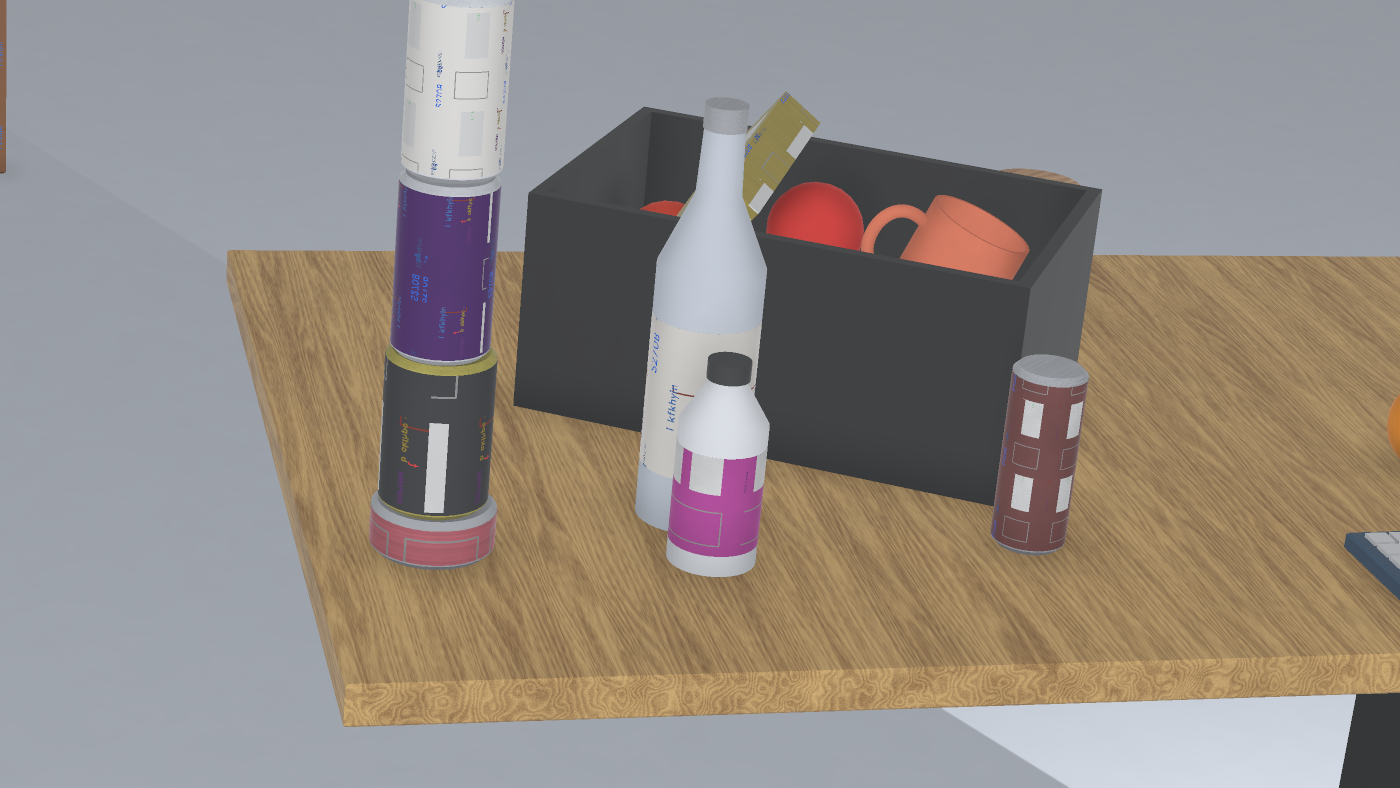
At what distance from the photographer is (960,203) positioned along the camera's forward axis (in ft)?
7.802

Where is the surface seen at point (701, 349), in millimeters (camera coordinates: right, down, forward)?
(1, -30, 2086)

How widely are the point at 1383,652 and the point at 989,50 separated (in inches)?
172.24

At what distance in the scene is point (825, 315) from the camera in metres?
2.222

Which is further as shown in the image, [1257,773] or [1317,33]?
[1317,33]

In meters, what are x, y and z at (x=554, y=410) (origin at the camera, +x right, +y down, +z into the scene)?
(-0.110, 0.012, 2.318)

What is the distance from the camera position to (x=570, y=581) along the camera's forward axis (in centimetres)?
205.1

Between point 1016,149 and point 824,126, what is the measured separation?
0.359m

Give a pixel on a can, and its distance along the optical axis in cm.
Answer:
[444,270], 196.9 cm

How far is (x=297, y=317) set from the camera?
245.9 centimetres

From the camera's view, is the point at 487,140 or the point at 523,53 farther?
the point at 523,53

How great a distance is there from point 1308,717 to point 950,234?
59.88 inches

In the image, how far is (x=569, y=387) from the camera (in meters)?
2.307

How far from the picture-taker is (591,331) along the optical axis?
2.286 metres

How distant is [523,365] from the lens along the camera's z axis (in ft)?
7.590

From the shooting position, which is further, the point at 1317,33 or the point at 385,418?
the point at 1317,33

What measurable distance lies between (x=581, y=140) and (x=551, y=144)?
0.214 feet

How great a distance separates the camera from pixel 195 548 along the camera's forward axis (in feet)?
12.488
